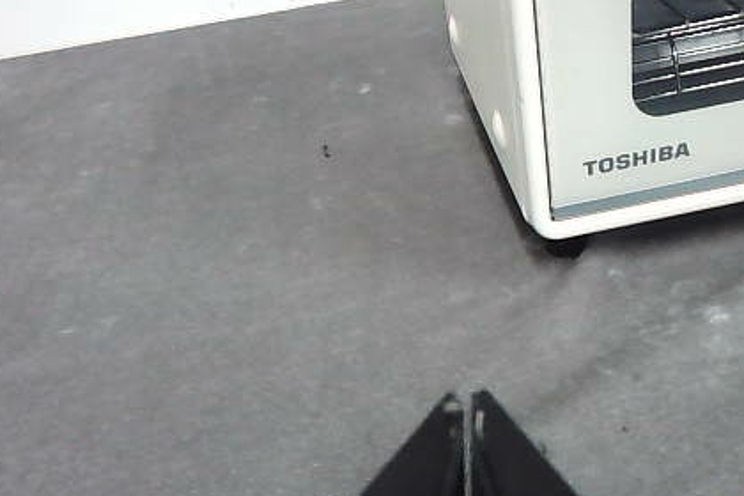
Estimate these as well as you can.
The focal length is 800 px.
Give the pixel coordinates of the TOSHIBA lettering.
=> (x=633, y=162)
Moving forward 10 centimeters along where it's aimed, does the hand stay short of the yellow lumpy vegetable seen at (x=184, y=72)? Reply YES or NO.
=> not in frame
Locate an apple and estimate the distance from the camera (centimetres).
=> apple not found
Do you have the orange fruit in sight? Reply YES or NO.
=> NO
